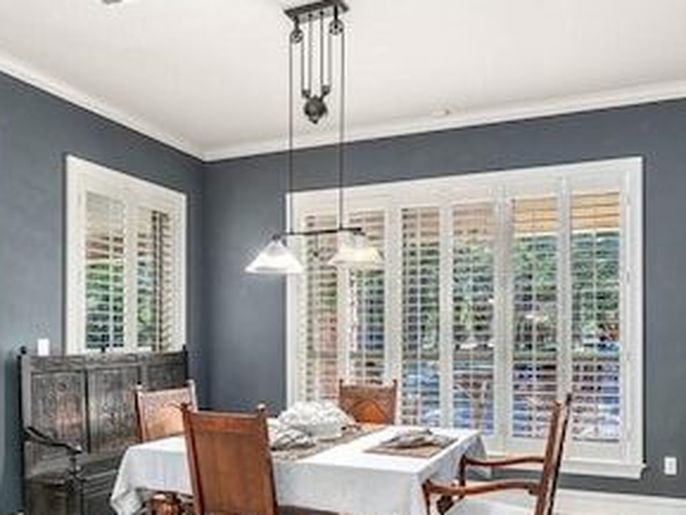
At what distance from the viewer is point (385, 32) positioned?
3.50 meters

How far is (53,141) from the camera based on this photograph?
445 cm

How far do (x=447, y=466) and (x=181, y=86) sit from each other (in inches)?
126

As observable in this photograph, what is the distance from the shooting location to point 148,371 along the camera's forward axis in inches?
190

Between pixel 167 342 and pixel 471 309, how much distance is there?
261 centimetres

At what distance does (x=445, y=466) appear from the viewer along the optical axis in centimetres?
251

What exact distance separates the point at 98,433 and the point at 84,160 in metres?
1.92

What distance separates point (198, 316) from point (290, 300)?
949 mm

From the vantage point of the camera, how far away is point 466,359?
4.38 meters

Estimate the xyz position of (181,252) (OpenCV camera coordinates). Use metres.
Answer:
(-1.35, 0.00, 5.51)

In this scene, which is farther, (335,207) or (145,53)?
(335,207)

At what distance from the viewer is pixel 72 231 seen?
14.7 ft

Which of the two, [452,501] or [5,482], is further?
[5,482]

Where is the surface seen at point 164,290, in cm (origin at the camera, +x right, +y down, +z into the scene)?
(-146, 33, 535)

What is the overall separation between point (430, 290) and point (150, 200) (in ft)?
7.92

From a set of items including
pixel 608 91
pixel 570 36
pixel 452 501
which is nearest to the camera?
pixel 452 501

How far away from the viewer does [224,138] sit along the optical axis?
5.51 meters

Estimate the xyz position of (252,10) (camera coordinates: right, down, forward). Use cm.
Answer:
(-42, -124, 337)

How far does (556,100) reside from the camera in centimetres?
429

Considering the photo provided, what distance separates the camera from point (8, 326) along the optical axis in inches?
157

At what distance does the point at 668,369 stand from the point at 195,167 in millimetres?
4336

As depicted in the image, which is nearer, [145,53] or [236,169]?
[145,53]

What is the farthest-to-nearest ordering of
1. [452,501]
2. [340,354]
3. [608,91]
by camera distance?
[340,354]
[608,91]
[452,501]
